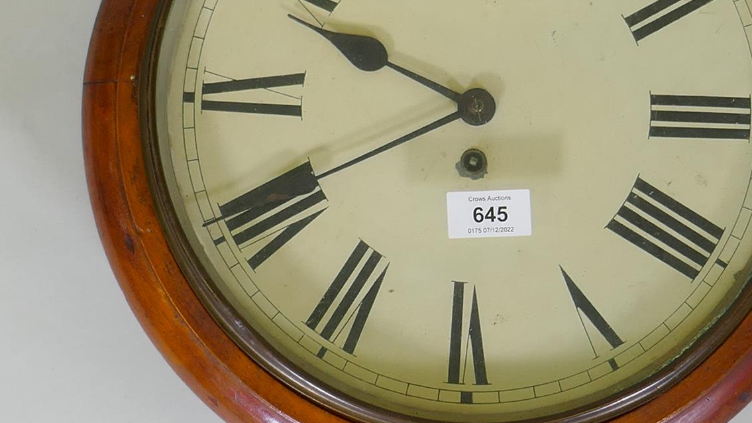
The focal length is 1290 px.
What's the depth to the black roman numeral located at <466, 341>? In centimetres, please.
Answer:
That's 62.5 cm.
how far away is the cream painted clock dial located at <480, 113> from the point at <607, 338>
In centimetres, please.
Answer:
They're about 12.5 cm apart.
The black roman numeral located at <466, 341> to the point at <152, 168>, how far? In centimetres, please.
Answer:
Best guess: 17.2 cm.
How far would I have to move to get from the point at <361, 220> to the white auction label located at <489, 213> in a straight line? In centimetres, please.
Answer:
It's about 6.3 cm.
